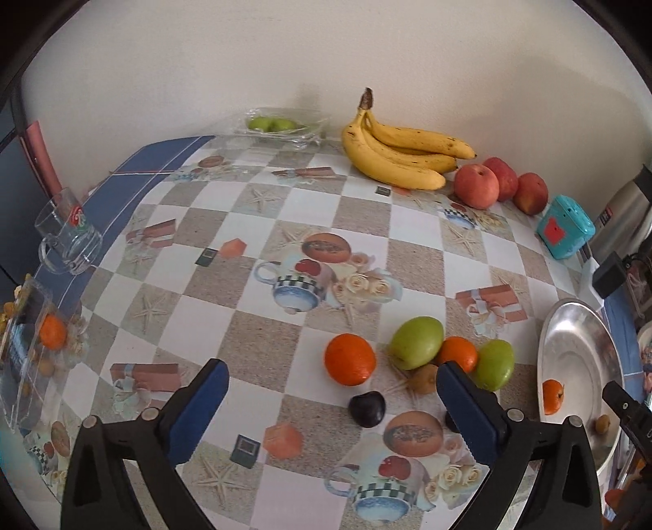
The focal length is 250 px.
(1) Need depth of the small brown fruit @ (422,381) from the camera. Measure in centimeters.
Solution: Maybe 17.6 centimeters.
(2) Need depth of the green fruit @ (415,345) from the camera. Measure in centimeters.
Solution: Maybe 17.8 centimeters.
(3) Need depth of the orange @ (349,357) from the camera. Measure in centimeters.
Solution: Maybe 17.1 centimeters.
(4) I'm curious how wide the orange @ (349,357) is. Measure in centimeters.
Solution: Maybe 3.8 centimeters.
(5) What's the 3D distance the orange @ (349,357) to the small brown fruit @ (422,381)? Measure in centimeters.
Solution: Roughly 6.3 centimeters.
